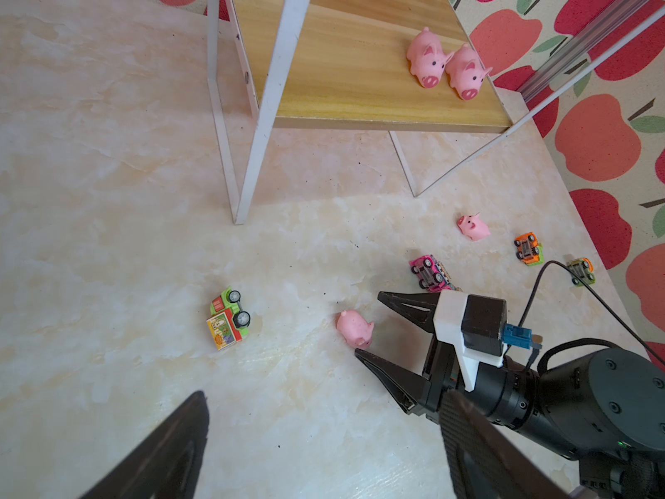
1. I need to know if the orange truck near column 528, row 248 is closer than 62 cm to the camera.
yes
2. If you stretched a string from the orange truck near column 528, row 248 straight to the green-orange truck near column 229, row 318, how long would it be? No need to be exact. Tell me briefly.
Best guess: 50 cm.
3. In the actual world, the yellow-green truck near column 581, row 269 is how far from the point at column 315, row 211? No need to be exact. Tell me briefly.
Around 52 cm, point to point.
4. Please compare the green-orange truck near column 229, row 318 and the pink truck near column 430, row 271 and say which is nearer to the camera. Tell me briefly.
The green-orange truck.
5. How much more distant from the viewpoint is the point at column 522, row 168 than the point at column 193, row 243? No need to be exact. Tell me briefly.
31 cm more distance.
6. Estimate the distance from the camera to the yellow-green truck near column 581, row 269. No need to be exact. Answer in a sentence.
I'd say 53 cm.
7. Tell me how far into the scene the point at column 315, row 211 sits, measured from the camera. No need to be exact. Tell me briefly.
Maybe 37 cm.
